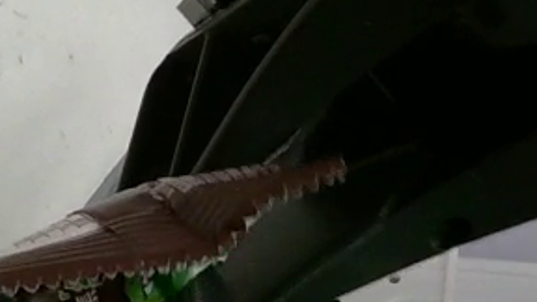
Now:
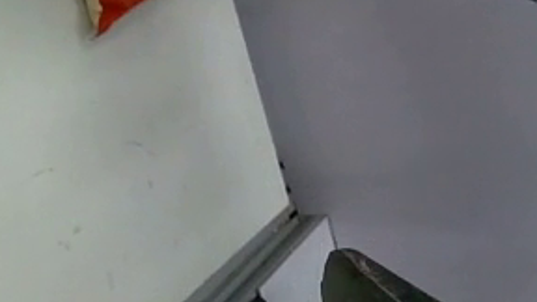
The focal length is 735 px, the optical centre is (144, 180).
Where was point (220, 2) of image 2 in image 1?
out of view
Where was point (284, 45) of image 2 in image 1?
out of view
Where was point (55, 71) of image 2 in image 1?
out of view
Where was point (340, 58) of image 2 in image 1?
out of view
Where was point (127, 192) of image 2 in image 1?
out of view
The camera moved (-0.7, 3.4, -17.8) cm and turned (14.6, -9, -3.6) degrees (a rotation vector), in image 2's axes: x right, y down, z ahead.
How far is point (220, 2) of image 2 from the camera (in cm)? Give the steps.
Match in image 1: out of view, so can't triangulate
Estimated depth ≈ 74.0 cm
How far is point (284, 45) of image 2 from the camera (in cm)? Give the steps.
Match in image 1: out of view, so can't triangulate
Estimated depth ≈ 81.2 cm
